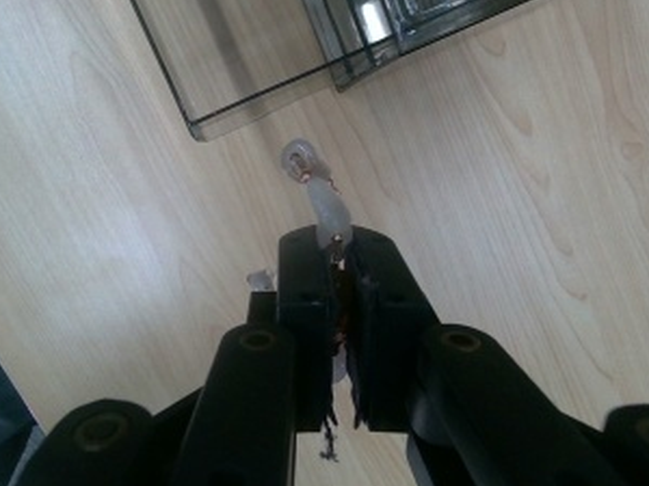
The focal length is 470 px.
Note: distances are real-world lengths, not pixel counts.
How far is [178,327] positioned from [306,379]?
0.720 ft

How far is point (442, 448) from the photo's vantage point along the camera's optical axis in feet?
0.246

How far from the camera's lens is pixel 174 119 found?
258 millimetres

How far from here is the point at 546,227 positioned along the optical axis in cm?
31.3

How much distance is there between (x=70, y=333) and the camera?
0.270 meters

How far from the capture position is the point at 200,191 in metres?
0.269

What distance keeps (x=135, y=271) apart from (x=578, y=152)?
0.925 ft

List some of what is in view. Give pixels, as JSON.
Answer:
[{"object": "small pale beaded trinket", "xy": [323, 199]}]

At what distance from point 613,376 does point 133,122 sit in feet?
1.181

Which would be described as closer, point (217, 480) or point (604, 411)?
point (217, 480)

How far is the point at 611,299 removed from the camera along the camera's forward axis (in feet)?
1.089

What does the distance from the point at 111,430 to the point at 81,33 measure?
251mm

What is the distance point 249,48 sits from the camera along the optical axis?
10.15 inches

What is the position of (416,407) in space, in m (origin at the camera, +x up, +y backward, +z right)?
(-0.028, -0.080, 0.015)

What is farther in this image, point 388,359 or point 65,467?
point 388,359

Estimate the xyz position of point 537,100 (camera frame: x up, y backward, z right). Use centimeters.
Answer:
(8.6, -29.5, 12.8)

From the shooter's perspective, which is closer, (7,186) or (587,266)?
(7,186)

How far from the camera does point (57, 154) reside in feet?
0.821
